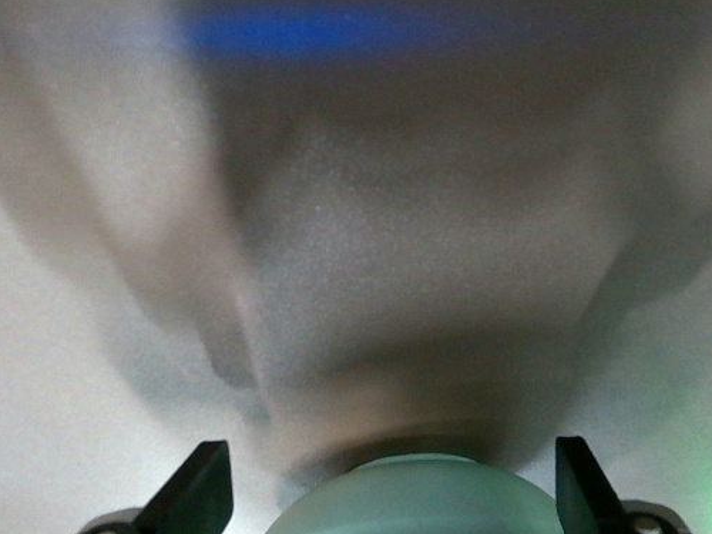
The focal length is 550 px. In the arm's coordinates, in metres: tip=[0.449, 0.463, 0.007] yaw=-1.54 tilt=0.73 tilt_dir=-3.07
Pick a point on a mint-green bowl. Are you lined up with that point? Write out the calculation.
Mint-green bowl: at (420, 519)
Going straight down, the gripper lands at: (395, 444)
Error right in the image: about 0.007 m
Error up in the image: about 0.015 m (measured in the arm's xy plane; from this camera angle, the point appears below the landing spot)
Image right, in the arm's axes = (cos(yaw), sin(yaw)) = (cos(-1.54), sin(-1.54)) = (0.031, -1.000)
Image up, in the arm's axes = (-sin(yaw), cos(yaw)) = (1.000, 0.031)
Move = error right * image right + error up * image up = 0.007 * (0.031, -1.000) + 0.015 * (1.000, 0.031) = (0.015, -0.007) m
New position = tip + move = (0.449, 0.463) + (0.015, -0.007) = (0.464, 0.456) m
Length of the move = sqrt(0.015^2 + (-0.007)^2) = 0.017 m
Lined up (within 0.02 m)? 0.017 < 0.02, so yes
